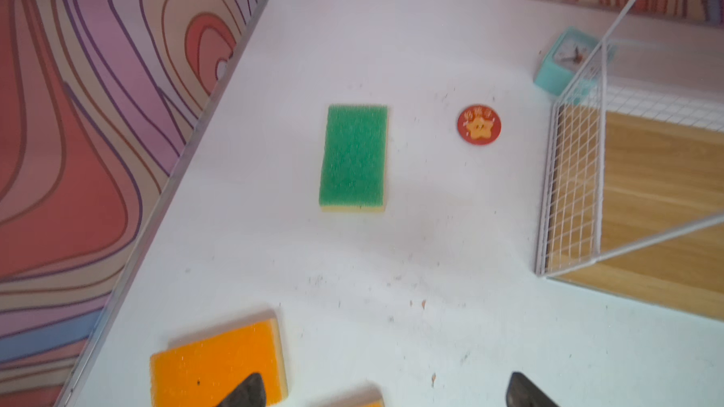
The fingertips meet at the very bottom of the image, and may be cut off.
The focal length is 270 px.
The separation between the fingertips and the teal clock seen at (569, 63) measures 37.2 centimetres.
Measured from the camera, the small round orange disc seen at (479, 123) is 31.2 centimetres away.
The side offset from the fingertips to the small round orange disc seen at (479, 123) works out to 11.4 centimetres right.
